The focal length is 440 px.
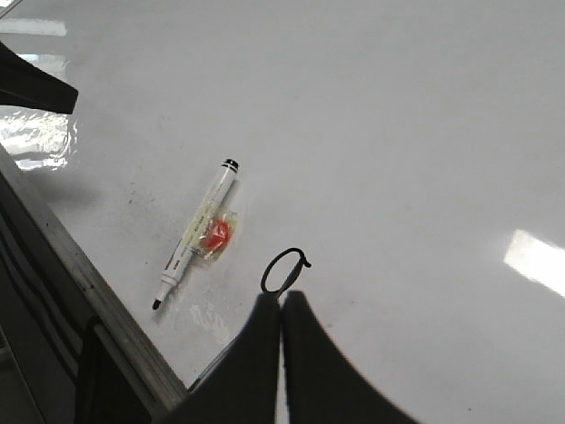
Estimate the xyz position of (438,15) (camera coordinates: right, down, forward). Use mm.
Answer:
(146, -184, 415)

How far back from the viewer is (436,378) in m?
0.27

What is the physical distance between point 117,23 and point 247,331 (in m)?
0.65

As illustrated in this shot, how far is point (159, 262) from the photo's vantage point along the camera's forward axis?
39.0 centimetres

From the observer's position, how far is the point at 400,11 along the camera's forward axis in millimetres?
437

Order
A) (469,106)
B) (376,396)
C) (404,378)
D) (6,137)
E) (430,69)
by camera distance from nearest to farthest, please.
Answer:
(376,396) → (404,378) → (469,106) → (430,69) → (6,137)

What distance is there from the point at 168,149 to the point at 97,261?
13.0cm

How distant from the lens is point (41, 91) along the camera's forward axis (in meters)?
0.36

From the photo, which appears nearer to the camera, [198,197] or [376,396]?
[376,396]

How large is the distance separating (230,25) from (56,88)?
23.4cm

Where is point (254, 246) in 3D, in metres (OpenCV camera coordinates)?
(-0.023, 0.028, 0.364)

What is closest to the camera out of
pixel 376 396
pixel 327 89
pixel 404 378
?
pixel 376 396

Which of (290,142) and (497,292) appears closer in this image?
(497,292)

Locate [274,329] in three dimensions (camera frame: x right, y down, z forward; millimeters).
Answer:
(-2, 24, 91)

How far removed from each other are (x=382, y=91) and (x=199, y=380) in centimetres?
28.2

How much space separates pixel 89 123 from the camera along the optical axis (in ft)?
1.75

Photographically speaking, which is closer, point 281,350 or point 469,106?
point 281,350

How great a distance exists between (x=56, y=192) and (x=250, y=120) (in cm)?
23.1

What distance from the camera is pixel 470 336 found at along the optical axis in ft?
0.90

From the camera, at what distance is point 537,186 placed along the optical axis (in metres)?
0.31

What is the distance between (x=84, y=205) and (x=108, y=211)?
0.04 meters

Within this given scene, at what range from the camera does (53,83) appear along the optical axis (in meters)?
0.36

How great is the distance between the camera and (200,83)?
49.5cm
